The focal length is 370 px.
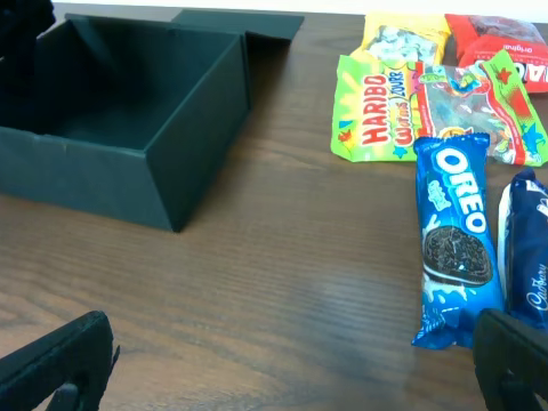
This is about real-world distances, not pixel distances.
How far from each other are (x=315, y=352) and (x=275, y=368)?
0.083ft

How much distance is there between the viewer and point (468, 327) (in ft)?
0.605

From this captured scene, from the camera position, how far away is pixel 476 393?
0.198m

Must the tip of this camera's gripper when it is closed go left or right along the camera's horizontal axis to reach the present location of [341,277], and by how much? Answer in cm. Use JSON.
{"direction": "right", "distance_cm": 4.4}

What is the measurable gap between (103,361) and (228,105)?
0.261 meters

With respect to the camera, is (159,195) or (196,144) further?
(196,144)

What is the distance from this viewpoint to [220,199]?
1.020 feet

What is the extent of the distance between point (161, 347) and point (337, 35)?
450mm

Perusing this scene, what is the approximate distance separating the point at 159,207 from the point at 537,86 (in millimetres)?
380

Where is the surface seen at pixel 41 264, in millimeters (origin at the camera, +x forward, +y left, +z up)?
(279, 172, -44)

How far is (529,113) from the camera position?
325 mm

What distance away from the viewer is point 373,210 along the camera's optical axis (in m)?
0.290

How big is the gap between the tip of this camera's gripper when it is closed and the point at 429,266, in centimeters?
14.3

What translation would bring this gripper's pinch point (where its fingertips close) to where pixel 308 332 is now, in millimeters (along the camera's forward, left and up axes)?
(134, -19, -44)

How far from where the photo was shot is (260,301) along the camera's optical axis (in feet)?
0.805

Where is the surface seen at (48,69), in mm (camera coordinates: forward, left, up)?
(356, 214, 130)

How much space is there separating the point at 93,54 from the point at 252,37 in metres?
0.206

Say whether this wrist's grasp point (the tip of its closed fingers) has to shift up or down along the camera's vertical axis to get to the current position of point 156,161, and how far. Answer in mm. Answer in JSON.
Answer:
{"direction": "up", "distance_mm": 63}

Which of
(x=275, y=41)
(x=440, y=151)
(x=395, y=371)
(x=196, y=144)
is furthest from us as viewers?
(x=275, y=41)

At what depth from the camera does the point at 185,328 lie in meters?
0.237

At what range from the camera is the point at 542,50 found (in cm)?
39.0

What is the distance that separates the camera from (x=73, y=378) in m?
0.085

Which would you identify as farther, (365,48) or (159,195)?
(365,48)

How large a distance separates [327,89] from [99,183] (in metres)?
0.263

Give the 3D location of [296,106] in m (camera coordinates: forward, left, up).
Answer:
(0.395, -0.024, 0.106)

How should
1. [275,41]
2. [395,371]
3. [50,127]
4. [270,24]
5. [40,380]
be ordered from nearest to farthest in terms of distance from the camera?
[40,380] < [395,371] < [50,127] < [275,41] < [270,24]

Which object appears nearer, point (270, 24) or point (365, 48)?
point (365, 48)
